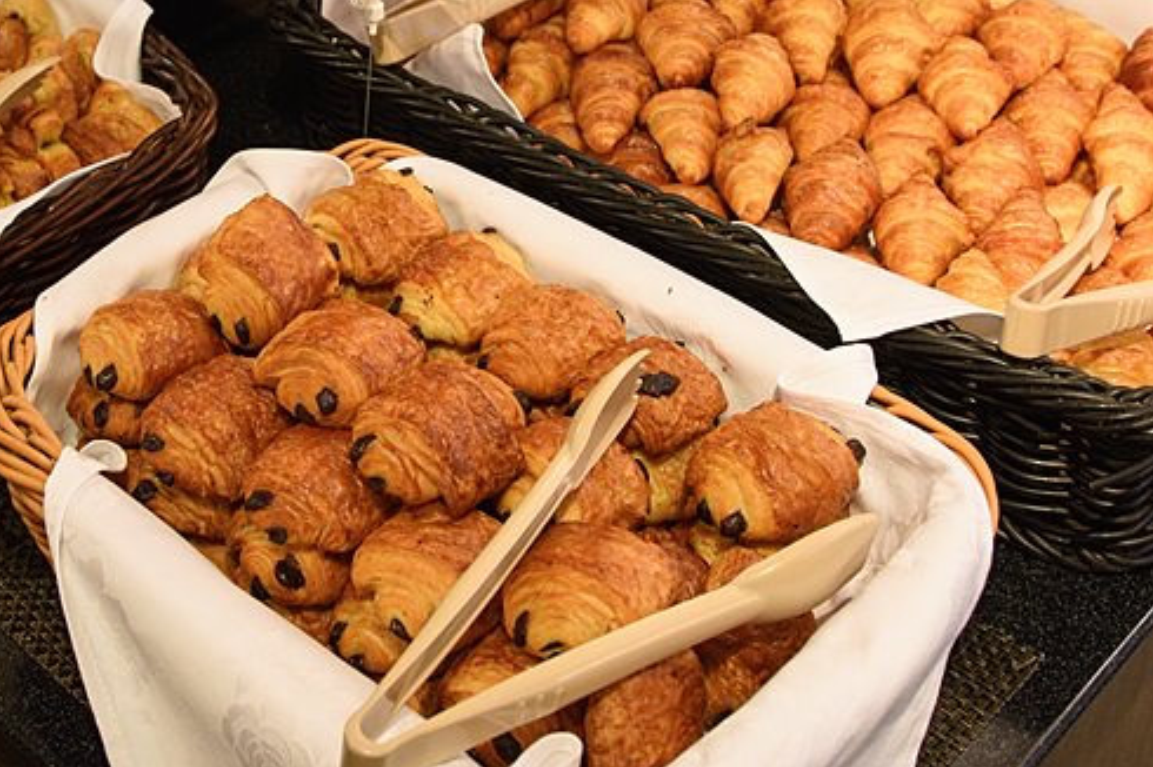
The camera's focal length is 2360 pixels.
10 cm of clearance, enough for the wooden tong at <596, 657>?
Yes.
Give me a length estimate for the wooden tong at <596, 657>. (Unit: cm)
22.2
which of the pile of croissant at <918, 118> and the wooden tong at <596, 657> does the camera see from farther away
pile of croissant
